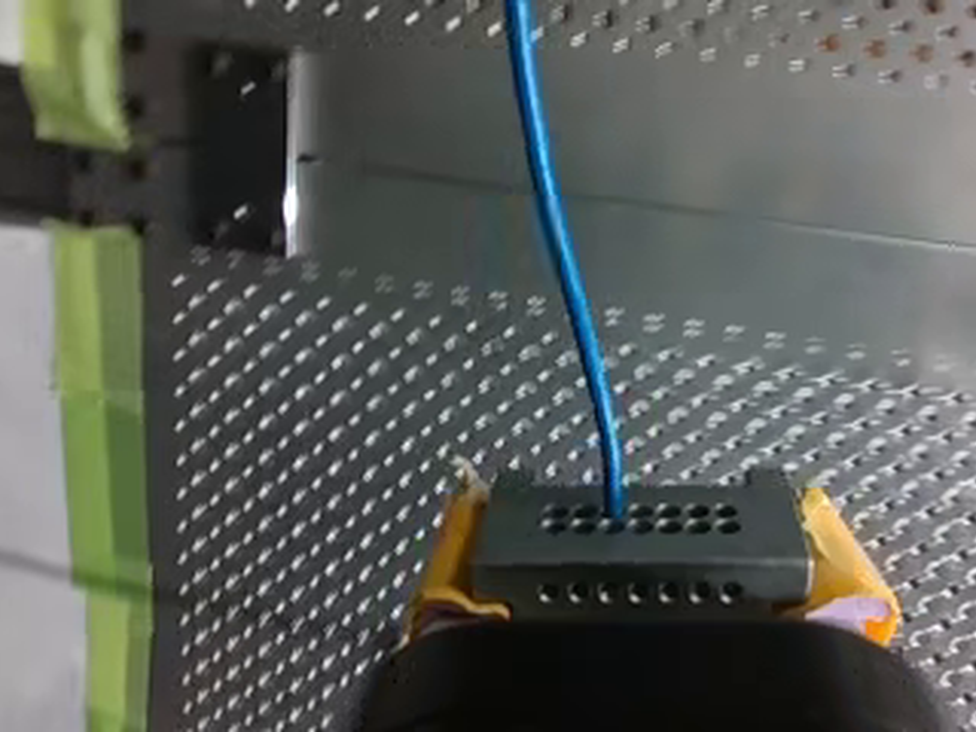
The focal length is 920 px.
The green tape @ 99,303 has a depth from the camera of 49.6 cm.
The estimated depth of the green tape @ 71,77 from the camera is 45.8 cm.
